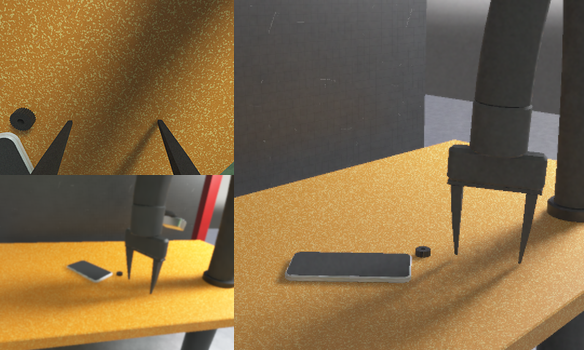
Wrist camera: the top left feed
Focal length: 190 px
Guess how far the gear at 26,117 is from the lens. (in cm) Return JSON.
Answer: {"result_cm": 17.8}
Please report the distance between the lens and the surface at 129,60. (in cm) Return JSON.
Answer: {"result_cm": 16.2}
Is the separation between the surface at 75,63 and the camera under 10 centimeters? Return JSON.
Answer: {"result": false}
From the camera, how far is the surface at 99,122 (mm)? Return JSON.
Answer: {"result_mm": 189}
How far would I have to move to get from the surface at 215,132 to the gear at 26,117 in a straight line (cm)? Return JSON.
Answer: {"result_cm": 18.6}
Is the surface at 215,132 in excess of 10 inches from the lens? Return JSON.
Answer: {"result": false}
